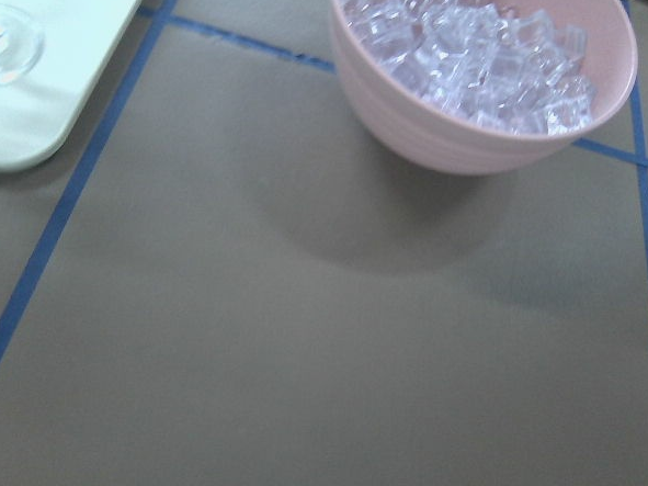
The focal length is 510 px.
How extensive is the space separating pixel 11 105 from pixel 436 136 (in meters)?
0.270

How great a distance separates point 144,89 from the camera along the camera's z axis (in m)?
0.357

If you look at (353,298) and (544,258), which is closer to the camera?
(353,298)

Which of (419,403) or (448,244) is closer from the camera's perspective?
(419,403)

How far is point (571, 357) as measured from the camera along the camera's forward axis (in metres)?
0.328

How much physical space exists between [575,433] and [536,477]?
39 mm

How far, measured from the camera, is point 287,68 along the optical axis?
38.8cm

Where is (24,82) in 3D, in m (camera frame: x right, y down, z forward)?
(-0.198, -0.106, 0.339)

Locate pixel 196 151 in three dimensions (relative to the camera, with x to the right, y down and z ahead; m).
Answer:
(-0.085, -0.061, 0.343)

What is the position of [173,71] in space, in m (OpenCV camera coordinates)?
(-0.108, -0.123, 0.368)

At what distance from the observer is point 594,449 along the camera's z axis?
11.98 inches

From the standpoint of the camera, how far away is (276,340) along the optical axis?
0.980ft

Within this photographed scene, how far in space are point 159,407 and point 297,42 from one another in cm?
28.6

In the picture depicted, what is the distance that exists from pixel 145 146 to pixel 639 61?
1.460ft

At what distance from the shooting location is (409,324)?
1.043 ft

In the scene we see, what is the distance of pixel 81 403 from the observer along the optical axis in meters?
0.266

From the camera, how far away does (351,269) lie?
0.327 meters

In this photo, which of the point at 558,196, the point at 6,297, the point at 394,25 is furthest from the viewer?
the point at 558,196

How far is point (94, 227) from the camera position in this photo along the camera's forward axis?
0.308 m

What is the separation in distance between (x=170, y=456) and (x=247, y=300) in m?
0.093

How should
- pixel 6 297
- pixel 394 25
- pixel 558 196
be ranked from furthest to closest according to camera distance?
pixel 558 196, pixel 394 25, pixel 6 297

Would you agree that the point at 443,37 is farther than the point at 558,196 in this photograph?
No

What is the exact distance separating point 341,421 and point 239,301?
0.091 metres
